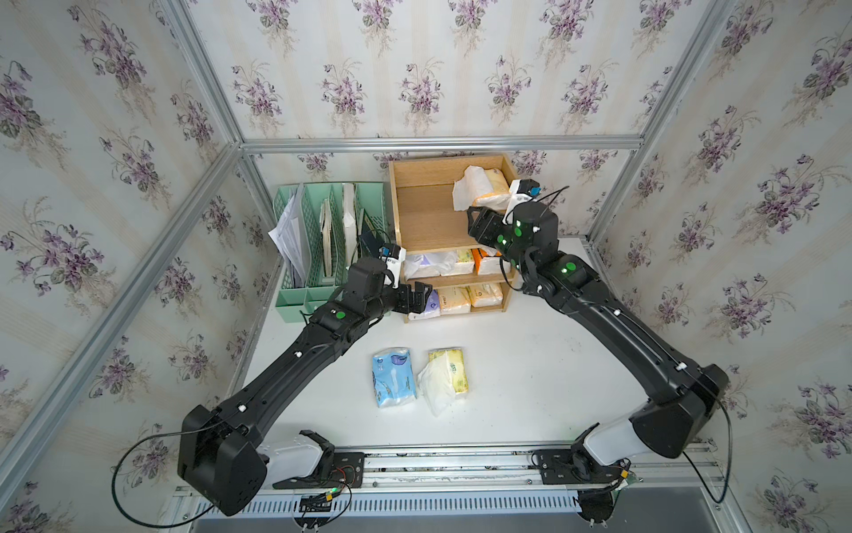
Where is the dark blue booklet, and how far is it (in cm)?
(372, 246), 103.4 cm
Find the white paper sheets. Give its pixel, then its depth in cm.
(297, 253), 91.1 cm
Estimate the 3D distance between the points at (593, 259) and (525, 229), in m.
0.83
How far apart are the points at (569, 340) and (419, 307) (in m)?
0.54
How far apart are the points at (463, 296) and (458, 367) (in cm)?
21.9
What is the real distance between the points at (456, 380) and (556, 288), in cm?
44.4
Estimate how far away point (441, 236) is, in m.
0.79
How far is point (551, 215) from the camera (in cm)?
50.6
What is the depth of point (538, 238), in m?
0.51
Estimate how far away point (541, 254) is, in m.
0.52
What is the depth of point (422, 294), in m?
0.69
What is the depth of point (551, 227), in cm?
49.7
